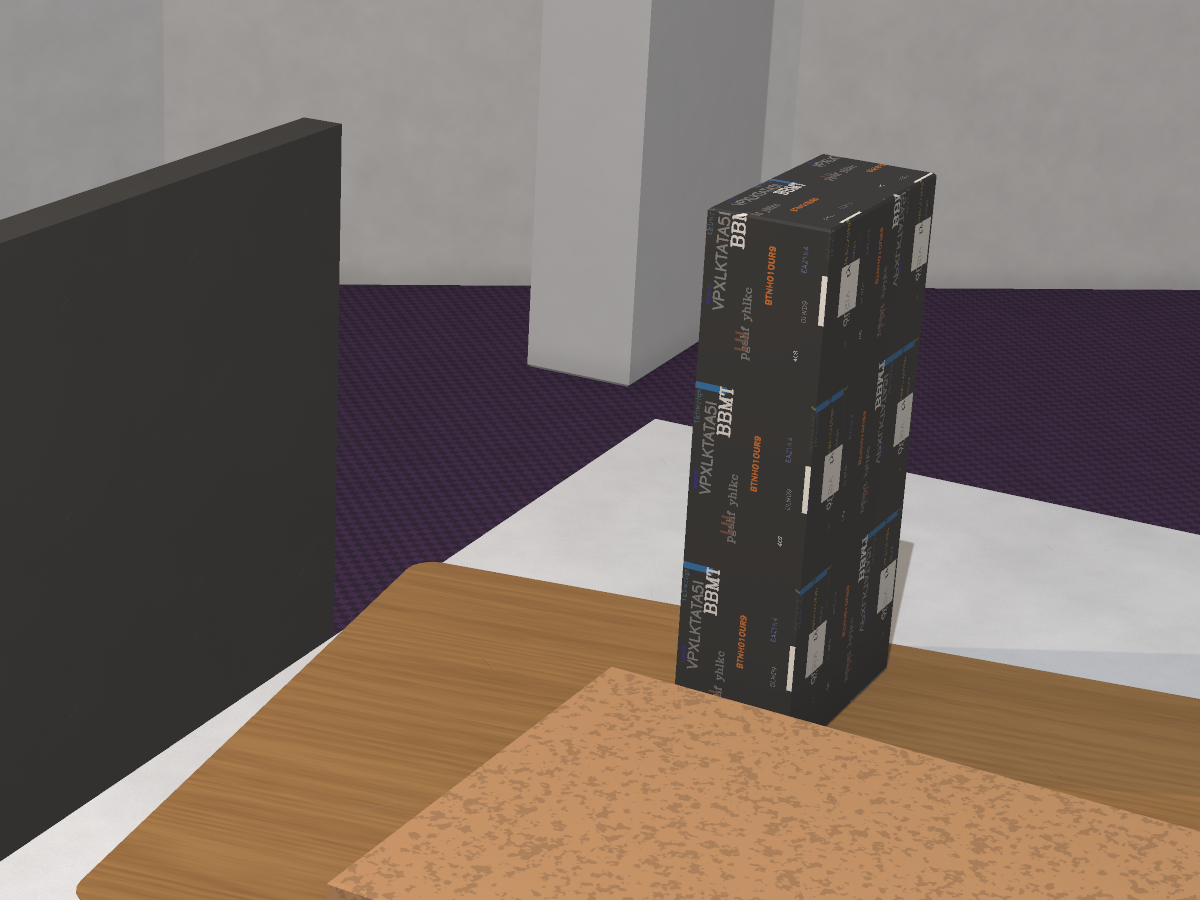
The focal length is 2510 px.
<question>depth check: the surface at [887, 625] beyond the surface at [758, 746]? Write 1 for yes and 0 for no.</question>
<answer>1</answer>
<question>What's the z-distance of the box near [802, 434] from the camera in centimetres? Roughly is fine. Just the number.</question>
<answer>75</answer>
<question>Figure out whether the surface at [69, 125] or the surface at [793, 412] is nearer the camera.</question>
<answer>surface at [793, 412]</answer>
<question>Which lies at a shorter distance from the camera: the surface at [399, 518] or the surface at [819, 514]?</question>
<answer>surface at [819, 514]</answer>
